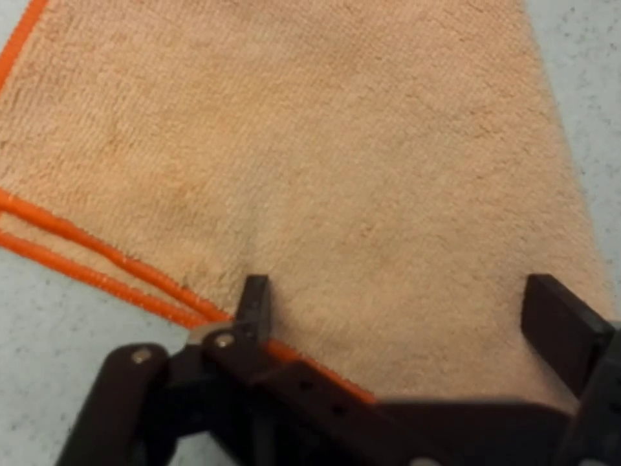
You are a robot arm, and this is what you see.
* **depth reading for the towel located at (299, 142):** 0.157 m.
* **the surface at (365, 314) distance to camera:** 0.160 m.
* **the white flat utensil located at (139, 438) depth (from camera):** White flat utensil not found.
